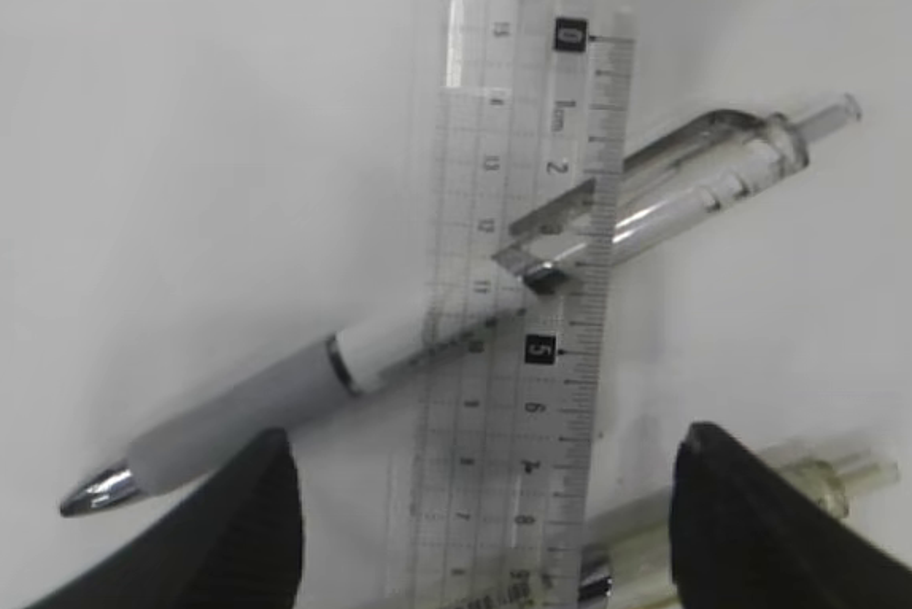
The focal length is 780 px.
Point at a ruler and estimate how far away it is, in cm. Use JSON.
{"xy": [536, 75], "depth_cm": 13.2}
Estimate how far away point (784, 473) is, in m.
0.144
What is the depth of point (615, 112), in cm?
13.3
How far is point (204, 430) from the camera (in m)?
0.130
